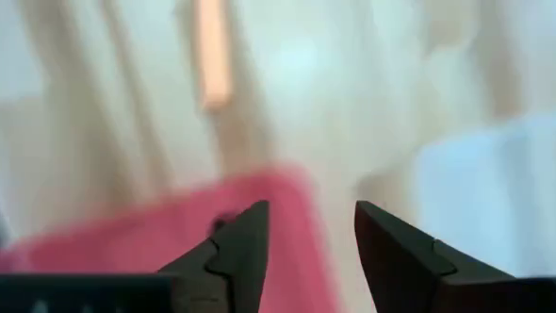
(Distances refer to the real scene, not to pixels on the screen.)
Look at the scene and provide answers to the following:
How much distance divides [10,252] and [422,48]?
1.057 feet

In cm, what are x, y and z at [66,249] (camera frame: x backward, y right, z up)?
(-20.0, -13.8, -6.1)

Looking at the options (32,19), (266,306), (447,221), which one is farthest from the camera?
(447,221)

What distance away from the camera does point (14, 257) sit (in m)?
0.194

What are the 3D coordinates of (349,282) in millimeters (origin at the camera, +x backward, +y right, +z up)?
(-240, 57, -101)

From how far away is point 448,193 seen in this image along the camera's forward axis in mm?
252

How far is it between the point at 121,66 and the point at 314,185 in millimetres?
154

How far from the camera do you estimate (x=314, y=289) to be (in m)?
0.235

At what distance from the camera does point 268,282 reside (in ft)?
0.746

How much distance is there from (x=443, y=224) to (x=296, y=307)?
5.53 inches

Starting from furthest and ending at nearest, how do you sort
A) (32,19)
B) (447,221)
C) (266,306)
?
(447,221), (266,306), (32,19)

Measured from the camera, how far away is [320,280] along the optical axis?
0.236 metres

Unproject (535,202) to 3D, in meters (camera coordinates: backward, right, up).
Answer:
(-0.270, 0.236, -0.042)

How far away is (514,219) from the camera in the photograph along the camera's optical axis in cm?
26.6

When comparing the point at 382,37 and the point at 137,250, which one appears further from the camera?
the point at 382,37

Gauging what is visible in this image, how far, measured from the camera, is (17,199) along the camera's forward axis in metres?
0.193

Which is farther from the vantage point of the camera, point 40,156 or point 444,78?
point 444,78

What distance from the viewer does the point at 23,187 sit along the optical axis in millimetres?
193

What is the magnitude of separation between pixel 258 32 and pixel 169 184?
0.122m

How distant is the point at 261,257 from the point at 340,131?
16.0 centimetres

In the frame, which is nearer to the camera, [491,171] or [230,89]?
[230,89]

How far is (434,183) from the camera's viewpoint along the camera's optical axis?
248mm

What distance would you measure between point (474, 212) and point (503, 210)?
31mm
